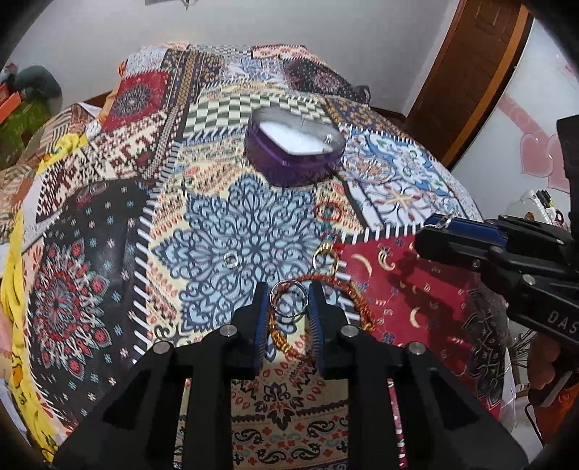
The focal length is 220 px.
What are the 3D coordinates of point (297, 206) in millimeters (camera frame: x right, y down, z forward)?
(6, -21, 171)

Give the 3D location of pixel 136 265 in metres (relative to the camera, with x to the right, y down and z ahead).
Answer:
(-0.104, 0.022, 0.123)

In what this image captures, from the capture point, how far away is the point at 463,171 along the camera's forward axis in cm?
91.3

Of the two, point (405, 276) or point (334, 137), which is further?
point (334, 137)

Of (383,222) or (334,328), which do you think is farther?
(383,222)

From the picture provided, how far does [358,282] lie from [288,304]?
0.163 feet

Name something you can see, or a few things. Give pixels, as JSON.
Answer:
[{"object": "silver hoop", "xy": [288, 299]}]

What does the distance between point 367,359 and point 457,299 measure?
0.384 feet

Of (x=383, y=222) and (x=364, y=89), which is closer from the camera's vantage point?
(x=383, y=222)

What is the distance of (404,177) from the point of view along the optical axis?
0.242 meters

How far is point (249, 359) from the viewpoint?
6.6 cm

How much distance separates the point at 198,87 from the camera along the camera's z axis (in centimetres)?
43.8

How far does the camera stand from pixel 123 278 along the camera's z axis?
11.6 cm

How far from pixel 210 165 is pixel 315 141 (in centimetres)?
10.7

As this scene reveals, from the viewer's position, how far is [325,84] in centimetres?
59.2

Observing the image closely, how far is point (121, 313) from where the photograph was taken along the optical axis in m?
0.108

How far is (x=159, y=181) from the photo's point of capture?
6.72 inches
